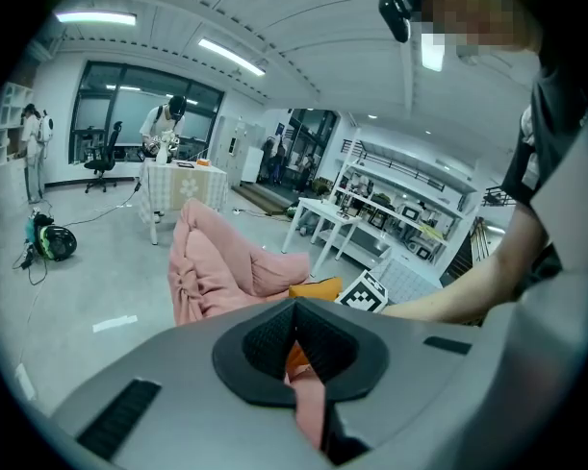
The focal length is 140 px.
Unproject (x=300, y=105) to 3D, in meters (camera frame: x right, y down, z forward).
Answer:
(0.161, -3.010, 2.665)

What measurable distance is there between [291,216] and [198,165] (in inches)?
80.86

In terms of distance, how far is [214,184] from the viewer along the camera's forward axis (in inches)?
52.62

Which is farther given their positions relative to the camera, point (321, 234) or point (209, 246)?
point (321, 234)

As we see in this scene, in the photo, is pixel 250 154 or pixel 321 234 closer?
pixel 321 234

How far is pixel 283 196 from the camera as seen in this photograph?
377.6cm

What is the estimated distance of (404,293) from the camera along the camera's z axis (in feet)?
3.711

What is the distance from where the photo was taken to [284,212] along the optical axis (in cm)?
312.4

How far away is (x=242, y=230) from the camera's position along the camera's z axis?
81.08 inches

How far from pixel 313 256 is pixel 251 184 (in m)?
3.036

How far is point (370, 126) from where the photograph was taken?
3864 mm

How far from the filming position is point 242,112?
9.548 ft

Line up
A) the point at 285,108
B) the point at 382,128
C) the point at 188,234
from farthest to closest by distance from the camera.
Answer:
the point at 382,128 → the point at 285,108 → the point at 188,234

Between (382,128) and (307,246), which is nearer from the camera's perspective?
(307,246)

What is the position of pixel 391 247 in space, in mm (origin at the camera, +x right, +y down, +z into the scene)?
(1174, 159, 1570)

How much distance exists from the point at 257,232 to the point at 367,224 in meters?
1.726

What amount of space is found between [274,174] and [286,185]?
2.171 ft

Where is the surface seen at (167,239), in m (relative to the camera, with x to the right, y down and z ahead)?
(-1.320, 0.062, 1.244)

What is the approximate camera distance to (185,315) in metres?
0.141

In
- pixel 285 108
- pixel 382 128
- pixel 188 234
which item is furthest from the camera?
pixel 382 128

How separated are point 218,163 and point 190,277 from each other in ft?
12.363

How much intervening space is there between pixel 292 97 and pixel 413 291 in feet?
14.088

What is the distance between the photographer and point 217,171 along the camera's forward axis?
1319 mm
